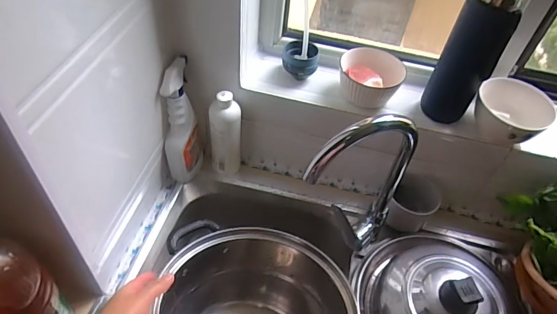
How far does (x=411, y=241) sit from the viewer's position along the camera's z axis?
0.783 metres

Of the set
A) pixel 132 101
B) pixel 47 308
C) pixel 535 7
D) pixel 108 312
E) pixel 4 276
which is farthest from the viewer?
pixel 132 101

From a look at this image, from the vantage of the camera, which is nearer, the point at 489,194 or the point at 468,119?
the point at 468,119

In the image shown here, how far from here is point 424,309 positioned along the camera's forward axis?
66.4 centimetres

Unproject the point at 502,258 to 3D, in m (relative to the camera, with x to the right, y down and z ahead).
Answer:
(0.448, 0.203, 0.815)

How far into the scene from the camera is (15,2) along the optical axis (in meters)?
0.728

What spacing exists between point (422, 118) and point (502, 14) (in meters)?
0.235

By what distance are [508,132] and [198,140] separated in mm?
600

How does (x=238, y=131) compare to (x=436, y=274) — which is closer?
(x=436, y=274)

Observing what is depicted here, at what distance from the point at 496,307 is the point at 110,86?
790 mm

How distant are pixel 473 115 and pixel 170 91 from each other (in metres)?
0.553

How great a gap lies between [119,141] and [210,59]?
0.259m

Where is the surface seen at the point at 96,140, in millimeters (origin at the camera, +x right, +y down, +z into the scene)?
(-352, -31, 786)

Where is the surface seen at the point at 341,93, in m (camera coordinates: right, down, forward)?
(0.123, -0.125, 0.800)

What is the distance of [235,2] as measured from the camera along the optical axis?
0.663 m

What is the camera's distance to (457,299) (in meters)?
0.640

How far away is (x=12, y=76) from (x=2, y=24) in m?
0.092

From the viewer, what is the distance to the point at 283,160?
91.9 cm

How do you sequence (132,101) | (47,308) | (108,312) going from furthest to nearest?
(132,101)
(47,308)
(108,312)

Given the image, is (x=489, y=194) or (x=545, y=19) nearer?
(x=545, y=19)

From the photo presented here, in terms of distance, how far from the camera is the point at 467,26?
659mm

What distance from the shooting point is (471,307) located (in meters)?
0.638

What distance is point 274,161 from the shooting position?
36.22 inches
